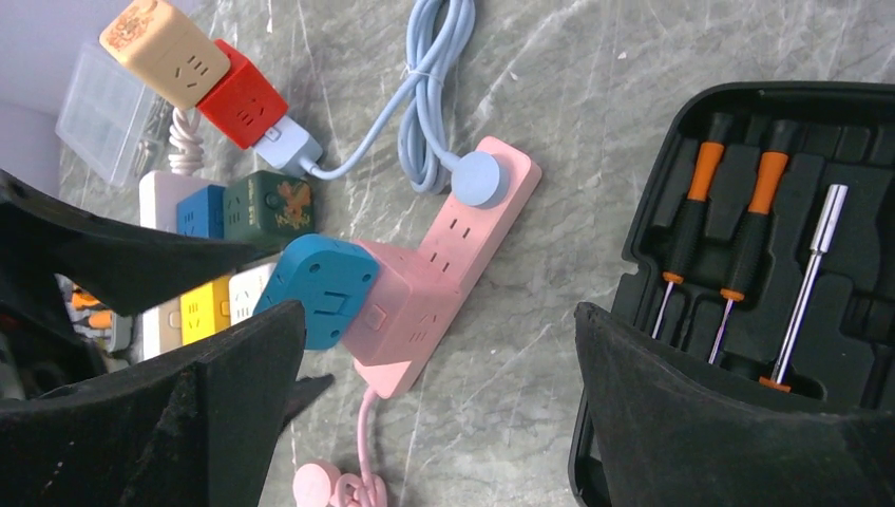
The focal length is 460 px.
Input: Camera's view: is leftward or rightward the way to push the pink plug at pixel [430, 275] so it ends up touching the yellow cube at pixel [203, 301]?
Output: leftward
Input: With the camera looking straight north, which compass direction, east or west, leads from the yellow cube at pixel [203, 301] toward the pink plug at pixel [430, 275]?
Output: east
